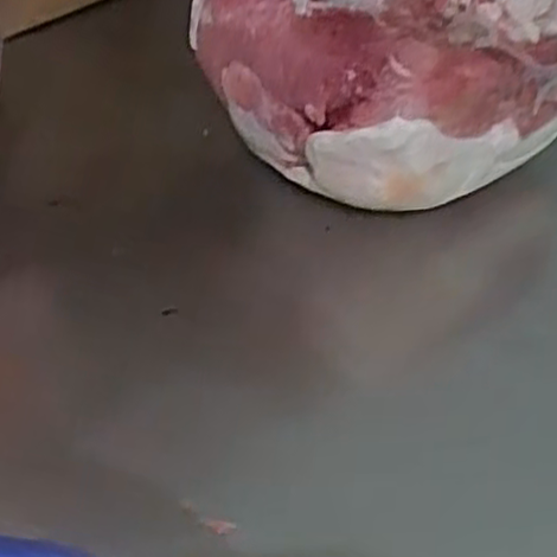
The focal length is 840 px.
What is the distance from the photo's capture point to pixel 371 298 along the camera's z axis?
2.916 feet

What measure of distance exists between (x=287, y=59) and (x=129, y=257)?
33.5 cm

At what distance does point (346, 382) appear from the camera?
94.8 cm

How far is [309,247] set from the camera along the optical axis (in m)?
0.868

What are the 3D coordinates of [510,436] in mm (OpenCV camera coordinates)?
(265, 184, 988)

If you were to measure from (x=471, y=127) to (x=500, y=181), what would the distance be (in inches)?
5.36

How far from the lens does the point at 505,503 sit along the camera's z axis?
1.003 meters

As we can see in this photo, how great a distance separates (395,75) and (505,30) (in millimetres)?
119

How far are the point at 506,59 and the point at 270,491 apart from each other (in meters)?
0.527

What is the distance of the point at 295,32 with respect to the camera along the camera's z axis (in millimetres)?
727

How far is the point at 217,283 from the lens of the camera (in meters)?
0.913

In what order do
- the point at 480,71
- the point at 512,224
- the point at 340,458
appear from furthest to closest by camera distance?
the point at 340,458 → the point at 512,224 → the point at 480,71

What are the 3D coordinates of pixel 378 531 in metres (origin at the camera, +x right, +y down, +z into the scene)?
(0.124, 0.312, 1.025)

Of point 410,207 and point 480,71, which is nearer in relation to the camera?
point 480,71

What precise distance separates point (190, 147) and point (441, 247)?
12.38 inches

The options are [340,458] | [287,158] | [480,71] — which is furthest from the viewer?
[340,458]

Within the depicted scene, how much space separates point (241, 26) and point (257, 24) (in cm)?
1.9

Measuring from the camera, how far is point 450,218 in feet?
2.866

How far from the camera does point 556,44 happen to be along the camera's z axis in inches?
29.72

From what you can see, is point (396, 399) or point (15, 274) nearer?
point (15, 274)

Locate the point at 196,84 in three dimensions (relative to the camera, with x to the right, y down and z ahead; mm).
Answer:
(-97, -220, 1002)

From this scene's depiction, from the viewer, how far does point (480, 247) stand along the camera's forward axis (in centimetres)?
89.8
